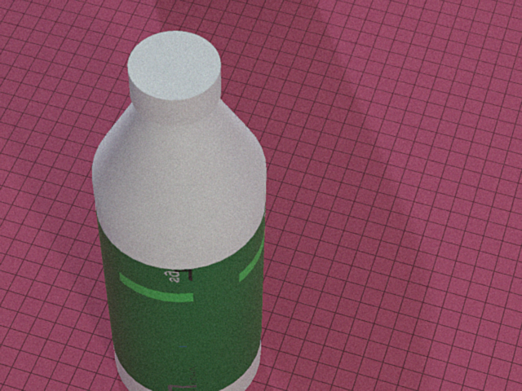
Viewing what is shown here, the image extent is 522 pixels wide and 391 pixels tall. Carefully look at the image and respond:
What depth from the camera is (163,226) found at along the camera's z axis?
484mm

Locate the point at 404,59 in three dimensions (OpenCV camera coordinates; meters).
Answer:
(0.071, -0.068, 0.707)

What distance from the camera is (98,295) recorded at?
62.1 cm

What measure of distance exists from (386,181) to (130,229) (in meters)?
0.201

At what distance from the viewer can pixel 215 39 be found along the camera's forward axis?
713 millimetres

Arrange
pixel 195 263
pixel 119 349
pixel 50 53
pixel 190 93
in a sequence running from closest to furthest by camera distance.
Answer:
1. pixel 190 93
2. pixel 195 263
3. pixel 119 349
4. pixel 50 53

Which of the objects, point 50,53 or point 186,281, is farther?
point 50,53

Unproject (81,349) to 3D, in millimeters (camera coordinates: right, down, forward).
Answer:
(-76, 65, 604)

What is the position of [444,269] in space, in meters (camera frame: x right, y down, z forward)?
(0.081, 0.033, 0.632)

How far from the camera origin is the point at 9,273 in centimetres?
62.7

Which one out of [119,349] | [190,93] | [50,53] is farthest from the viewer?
[50,53]

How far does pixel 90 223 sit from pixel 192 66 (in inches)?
7.81

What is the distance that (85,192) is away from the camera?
2.146ft

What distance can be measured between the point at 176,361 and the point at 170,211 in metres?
0.091

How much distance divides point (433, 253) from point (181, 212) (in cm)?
18.8

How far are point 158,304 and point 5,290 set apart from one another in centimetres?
12.5

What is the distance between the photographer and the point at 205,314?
1.729 ft

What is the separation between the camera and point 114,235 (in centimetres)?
50.0

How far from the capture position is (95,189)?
1.633 ft

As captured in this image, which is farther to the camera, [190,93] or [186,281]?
[186,281]

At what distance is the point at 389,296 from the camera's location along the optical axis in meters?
0.623

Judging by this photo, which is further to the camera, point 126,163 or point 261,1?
point 261,1
